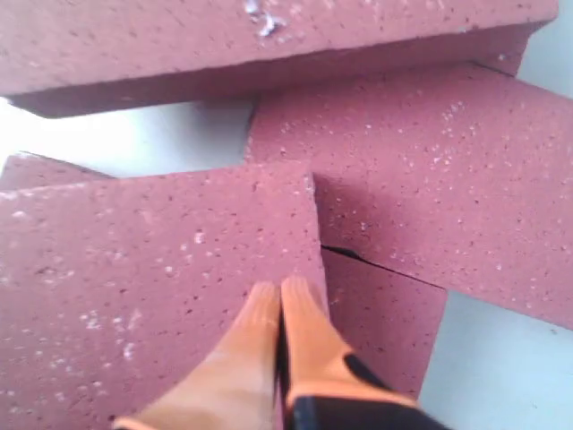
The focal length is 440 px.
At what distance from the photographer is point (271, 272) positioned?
0.597ft

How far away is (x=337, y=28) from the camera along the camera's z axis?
0.613 ft

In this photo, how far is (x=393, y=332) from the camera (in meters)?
0.235

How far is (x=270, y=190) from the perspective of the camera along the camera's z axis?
18.3cm

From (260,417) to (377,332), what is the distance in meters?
0.186

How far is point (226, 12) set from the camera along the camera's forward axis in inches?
7.33

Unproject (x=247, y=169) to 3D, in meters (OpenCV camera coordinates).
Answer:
(-0.016, -0.011, 0.183)

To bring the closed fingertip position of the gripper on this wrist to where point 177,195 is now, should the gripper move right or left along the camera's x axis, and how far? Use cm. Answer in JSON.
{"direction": "left", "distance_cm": 4.3}

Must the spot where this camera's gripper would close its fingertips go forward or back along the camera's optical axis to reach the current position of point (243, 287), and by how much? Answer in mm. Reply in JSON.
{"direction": "forward", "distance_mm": 61}

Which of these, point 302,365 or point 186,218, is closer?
point 302,365

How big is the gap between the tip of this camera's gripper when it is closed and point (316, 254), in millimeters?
64

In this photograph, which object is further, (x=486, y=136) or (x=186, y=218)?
(x=486, y=136)

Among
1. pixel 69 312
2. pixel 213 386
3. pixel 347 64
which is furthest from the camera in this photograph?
pixel 347 64

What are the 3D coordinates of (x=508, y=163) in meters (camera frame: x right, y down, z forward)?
(0.119, -0.018, 0.238)

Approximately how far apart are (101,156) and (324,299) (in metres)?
0.174

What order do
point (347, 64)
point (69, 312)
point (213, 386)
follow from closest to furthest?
point (213, 386)
point (69, 312)
point (347, 64)

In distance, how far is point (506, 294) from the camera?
237 mm

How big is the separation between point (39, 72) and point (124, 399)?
0.139m

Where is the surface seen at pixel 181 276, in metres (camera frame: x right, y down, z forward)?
(-0.042, 0.032, 0.180)

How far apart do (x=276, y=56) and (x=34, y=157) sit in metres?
0.137

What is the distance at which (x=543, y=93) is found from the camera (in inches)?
9.41

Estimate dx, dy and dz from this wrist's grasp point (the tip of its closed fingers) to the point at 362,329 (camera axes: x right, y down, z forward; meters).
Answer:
(0.041, 0.038, 0.114)

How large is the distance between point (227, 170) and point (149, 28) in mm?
68

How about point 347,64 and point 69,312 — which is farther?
point 347,64

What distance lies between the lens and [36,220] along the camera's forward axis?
177 mm

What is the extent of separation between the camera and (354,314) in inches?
9.23

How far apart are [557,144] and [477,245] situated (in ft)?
0.227
